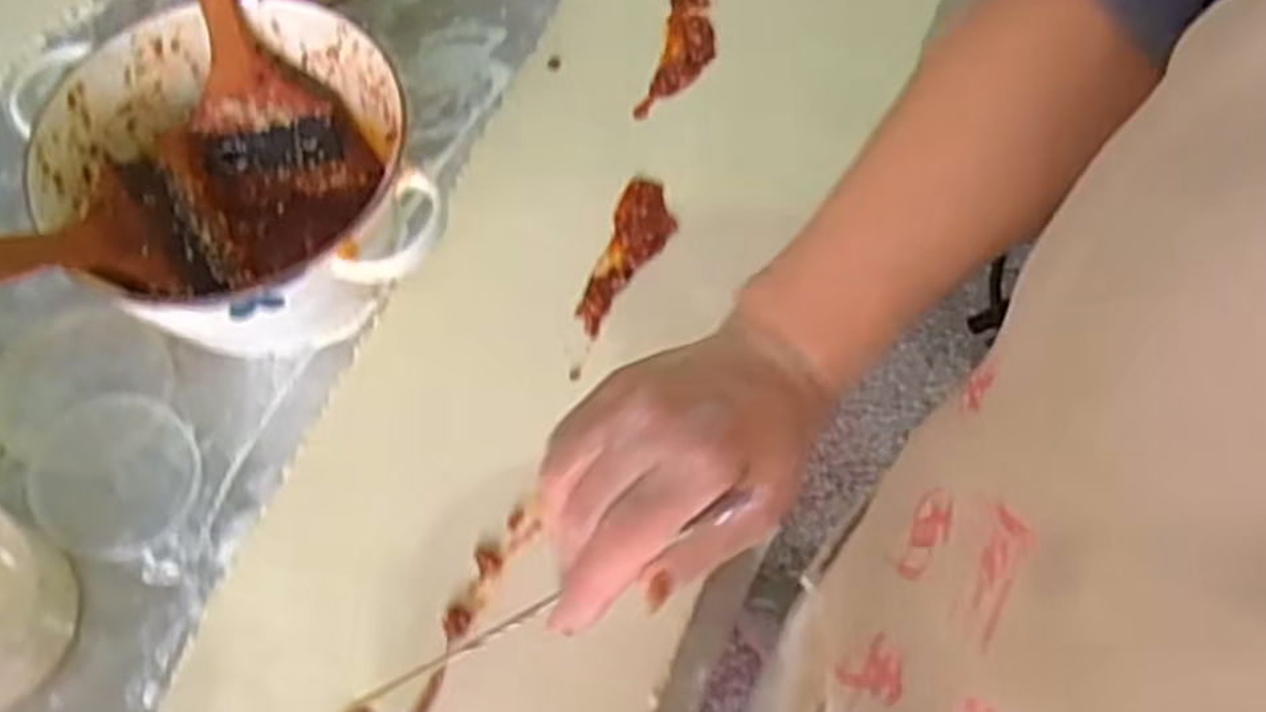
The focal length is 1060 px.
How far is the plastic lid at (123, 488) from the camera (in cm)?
55.9
